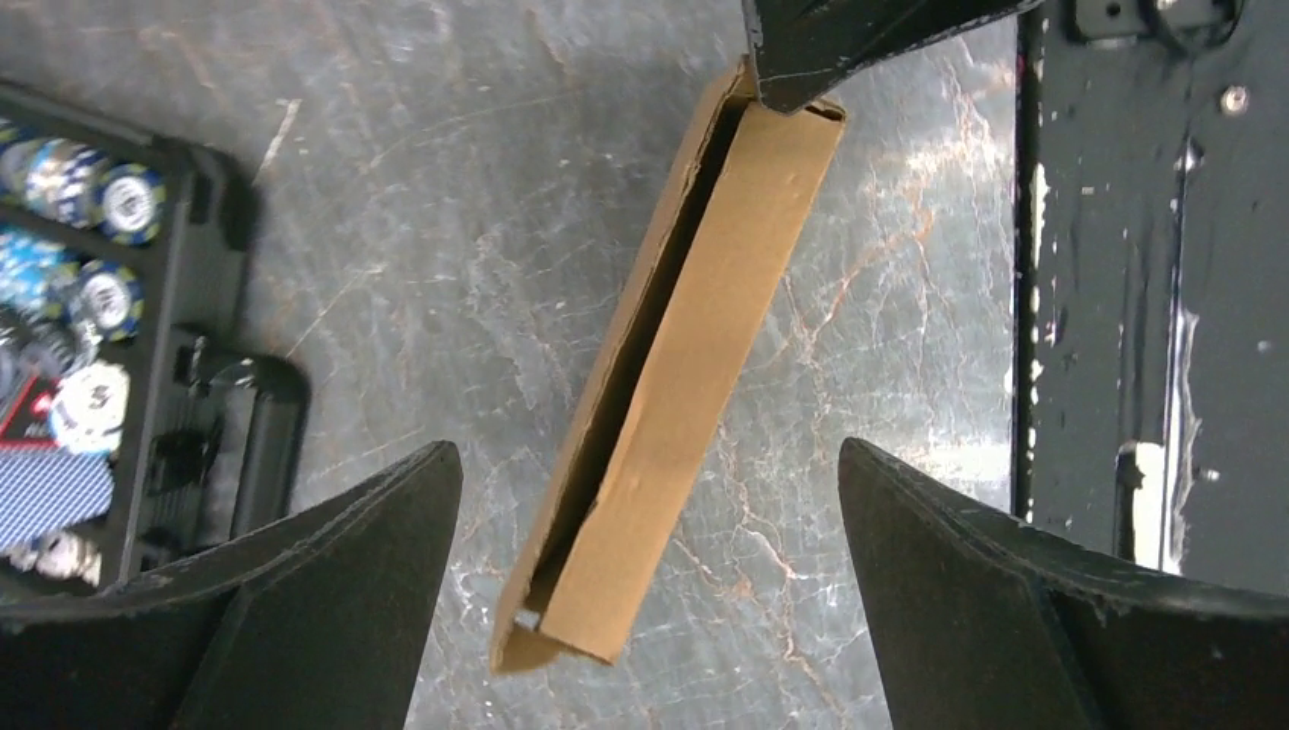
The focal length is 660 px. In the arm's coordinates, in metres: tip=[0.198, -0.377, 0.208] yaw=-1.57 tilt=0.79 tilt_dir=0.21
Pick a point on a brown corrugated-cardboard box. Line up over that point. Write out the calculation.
Brown corrugated-cardboard box: pixel (754, 155)
Where the gripper would land: (687, 405)
Gap right in the image ≈ 0.021 m
Gap up in the image ≈ 0.074 m
Image right, in the arm's axes = (cos(yaw), sin(yaw)) = (cos(-1.57), sin(-1.57)) = (0.001, -1.000)
Image up, in the arm's axes = (-sin(yaw), cos(yaw)) = (1.000, 0.001)
Move = gap right × image right + gap up × image up = 0.021 × (0.001, -1.000) + 0.074 × (1.000, 0.001) = (0.074, -0.021) m
New position = tip + move = (0.198, -0.377) + (0.074, -0.021) = (0.272, -0.398) m
Length of the move = √(0.074² + (-0.021)²) = 0.077 m
Lined up before moving (within 0.02 m)? 0.077 ≥ 0.02, so no
